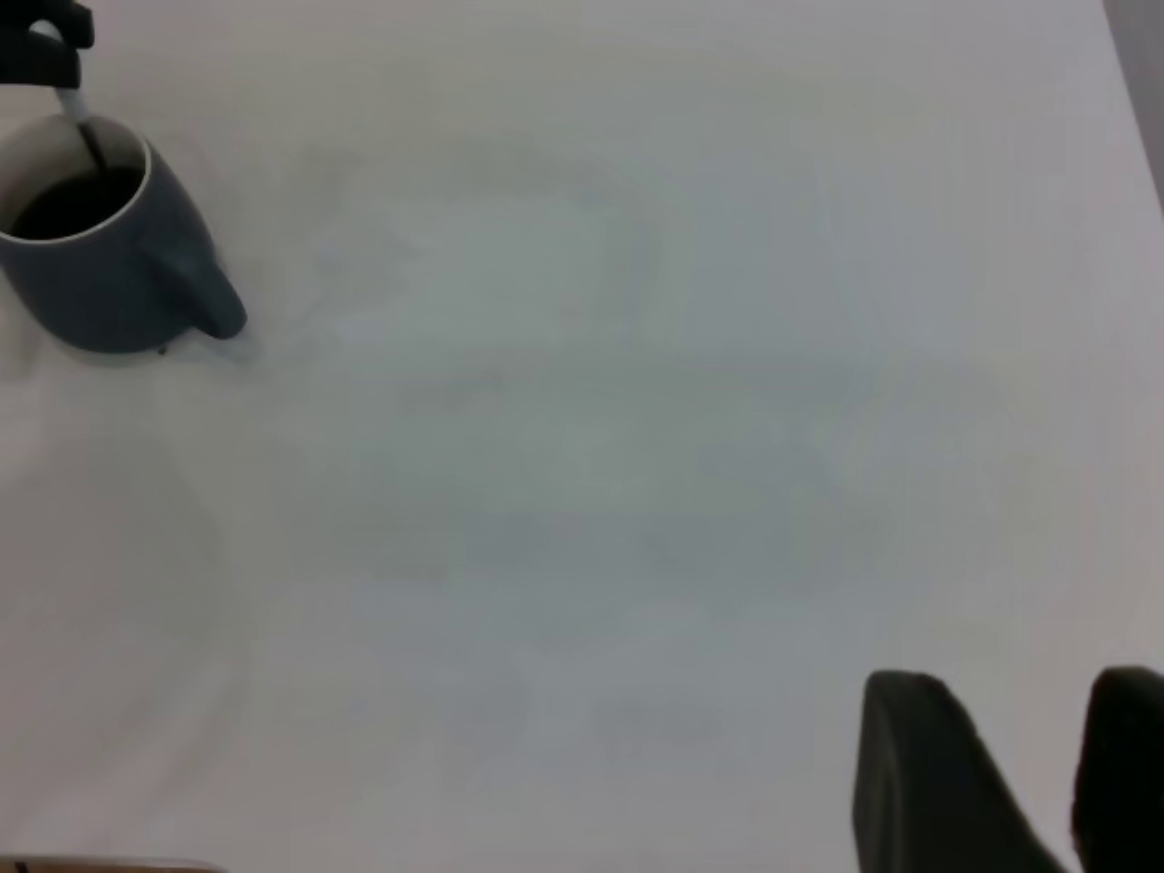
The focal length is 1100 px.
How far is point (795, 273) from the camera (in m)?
0.567
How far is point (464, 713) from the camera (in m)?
0.458
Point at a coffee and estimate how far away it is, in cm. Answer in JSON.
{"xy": [82, 200], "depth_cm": 53.0}
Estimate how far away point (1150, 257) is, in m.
0.575
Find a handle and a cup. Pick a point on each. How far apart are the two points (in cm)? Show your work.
Handle: at (195, 282), depth ≈ 51.8 cm
Cup: at (128, 282), depth ≈ 50.8 cm
Offset in the image plane ≈ 2.7 cm
Depth offset = 51.8 - 50.8 = 1.0 cm
Distance = √(offset in the image plane² + depth offset²) = √(2.7² + 1.0²) = 2.9 cm
